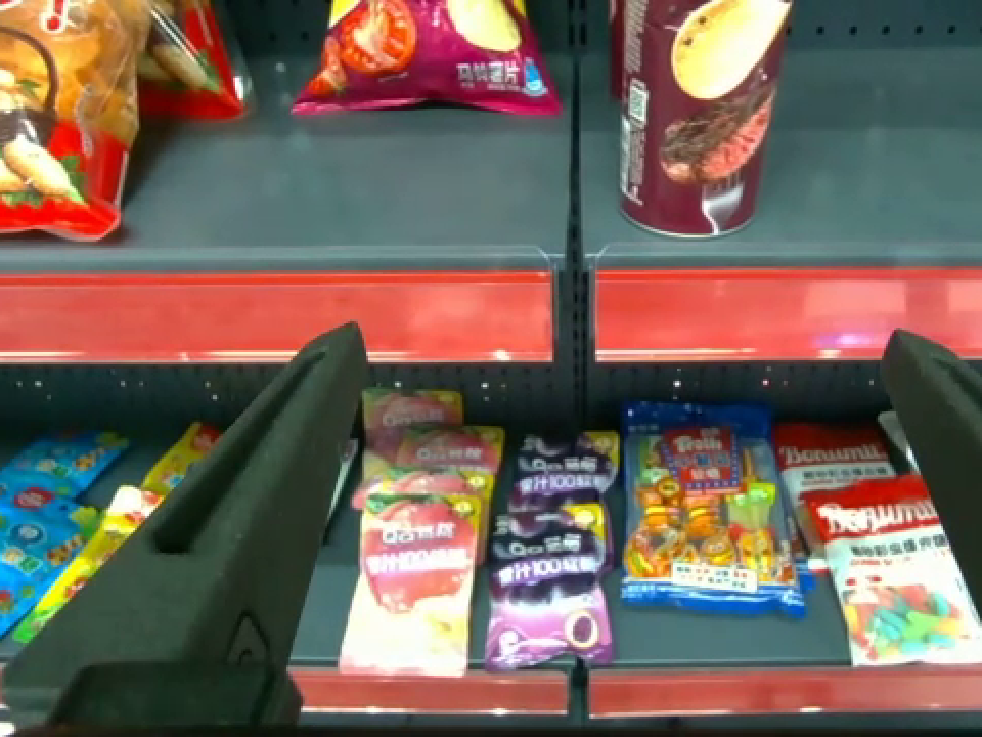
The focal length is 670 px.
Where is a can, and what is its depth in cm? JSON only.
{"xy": [704, 44], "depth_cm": 24.5}
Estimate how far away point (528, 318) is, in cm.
28.5
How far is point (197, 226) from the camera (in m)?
0.310
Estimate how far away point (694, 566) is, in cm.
58.8
